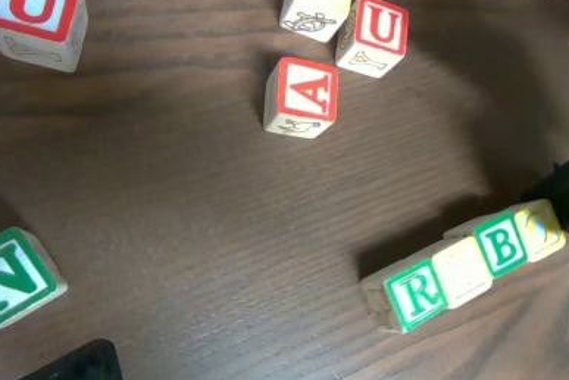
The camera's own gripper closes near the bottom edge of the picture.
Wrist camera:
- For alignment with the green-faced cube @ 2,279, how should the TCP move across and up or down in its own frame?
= 12.6 centimeters to the left and 3.0 centimeters down
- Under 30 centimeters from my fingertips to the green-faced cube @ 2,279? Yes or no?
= yes
